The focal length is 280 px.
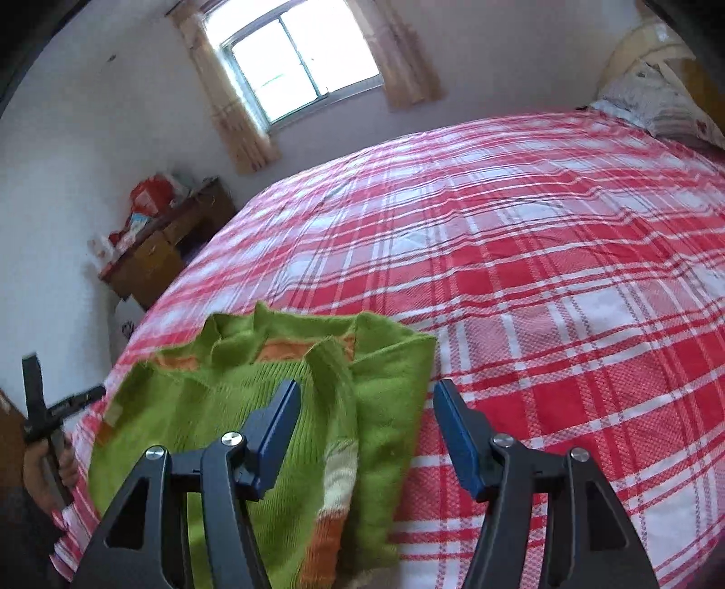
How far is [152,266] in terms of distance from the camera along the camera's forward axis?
4.335 ft

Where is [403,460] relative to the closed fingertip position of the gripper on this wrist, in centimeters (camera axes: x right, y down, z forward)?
(2.1, 4.6, 1.1)

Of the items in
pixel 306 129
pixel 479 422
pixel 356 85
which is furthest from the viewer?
pixel 306 129

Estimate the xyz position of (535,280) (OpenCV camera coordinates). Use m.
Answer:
(0.145, -0.027, 0.204)

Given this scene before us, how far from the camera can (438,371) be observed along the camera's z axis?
0.190 metres

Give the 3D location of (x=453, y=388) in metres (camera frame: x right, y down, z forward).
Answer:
(0.035, 0.030, 0.105)

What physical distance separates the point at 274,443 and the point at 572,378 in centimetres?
17.2

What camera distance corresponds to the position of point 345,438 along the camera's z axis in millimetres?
145

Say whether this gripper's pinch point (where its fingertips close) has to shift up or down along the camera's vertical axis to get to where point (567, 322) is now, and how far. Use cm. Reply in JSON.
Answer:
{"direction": "up", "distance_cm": 2.9}

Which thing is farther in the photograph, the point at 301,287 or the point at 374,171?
the point at 374,171

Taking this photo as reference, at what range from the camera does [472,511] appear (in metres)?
0.113

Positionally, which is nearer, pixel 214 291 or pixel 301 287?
pixel 301 287

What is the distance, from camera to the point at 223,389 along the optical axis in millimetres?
240

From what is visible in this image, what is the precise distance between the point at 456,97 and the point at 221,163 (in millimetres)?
1826

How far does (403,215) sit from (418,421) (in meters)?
0.307

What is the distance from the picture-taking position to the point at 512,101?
122.0 cm

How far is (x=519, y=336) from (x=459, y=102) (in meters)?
1.845

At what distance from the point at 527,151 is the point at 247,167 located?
77.33 inches

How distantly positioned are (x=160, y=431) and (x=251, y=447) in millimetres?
260

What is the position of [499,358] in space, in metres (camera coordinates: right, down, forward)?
(0.092, 0.032, 0.175)

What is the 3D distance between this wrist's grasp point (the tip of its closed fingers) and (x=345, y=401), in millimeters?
39

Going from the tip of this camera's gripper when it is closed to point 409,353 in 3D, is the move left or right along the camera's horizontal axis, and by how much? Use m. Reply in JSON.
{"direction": "right", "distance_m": 0.030}

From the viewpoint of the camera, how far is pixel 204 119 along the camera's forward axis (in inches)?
60.65

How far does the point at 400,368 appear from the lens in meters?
0.183

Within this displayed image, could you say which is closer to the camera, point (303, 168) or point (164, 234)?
point (164, 234)

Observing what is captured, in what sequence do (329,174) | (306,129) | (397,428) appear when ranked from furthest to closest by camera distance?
(306,129) > (329,174) > (397,428)

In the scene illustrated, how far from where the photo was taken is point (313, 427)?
16.8cm
